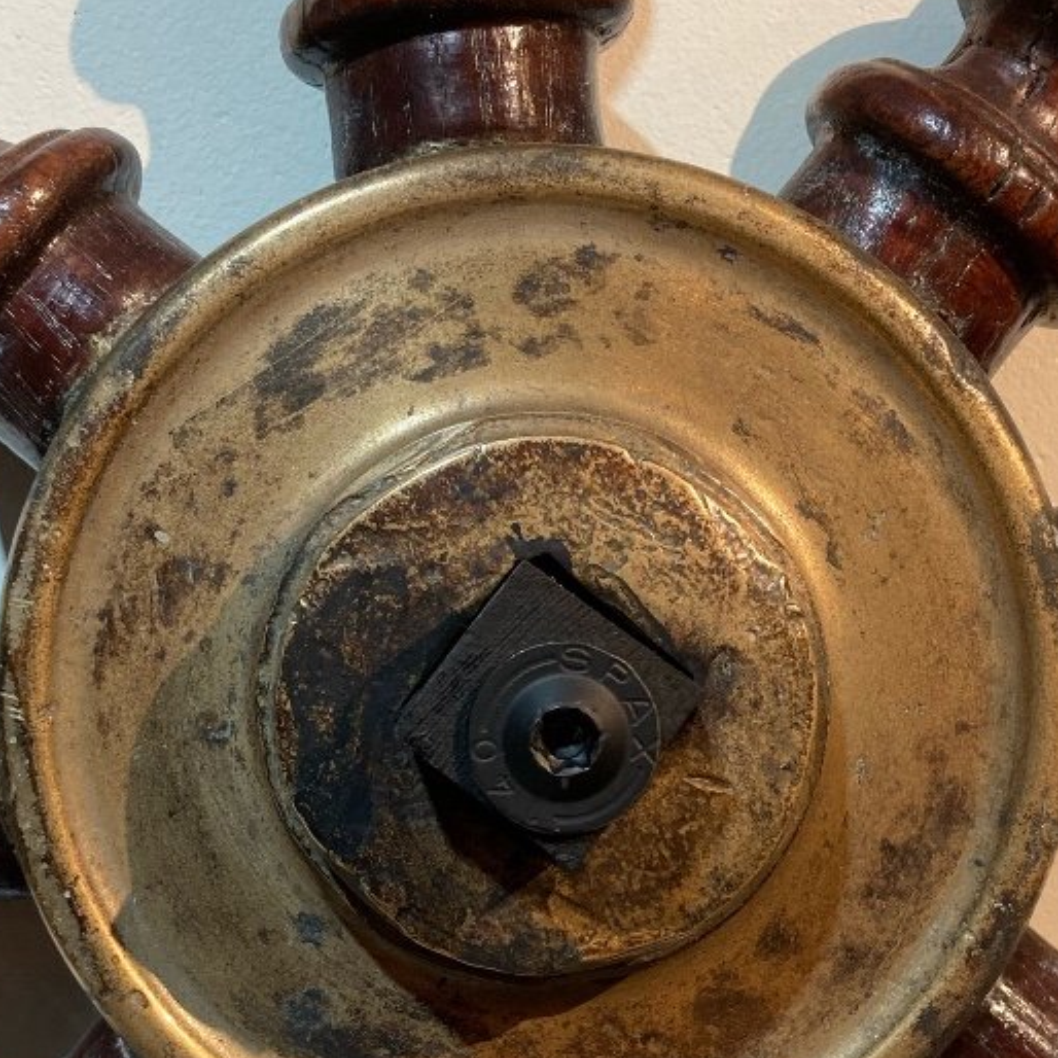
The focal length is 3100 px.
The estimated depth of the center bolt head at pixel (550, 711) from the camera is 43cm.
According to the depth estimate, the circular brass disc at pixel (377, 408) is 48cm from the camera.
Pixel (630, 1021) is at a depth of 49cm.
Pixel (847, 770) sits 49cm from the camera.
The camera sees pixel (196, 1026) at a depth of 49cm.
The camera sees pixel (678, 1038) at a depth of 49cm.
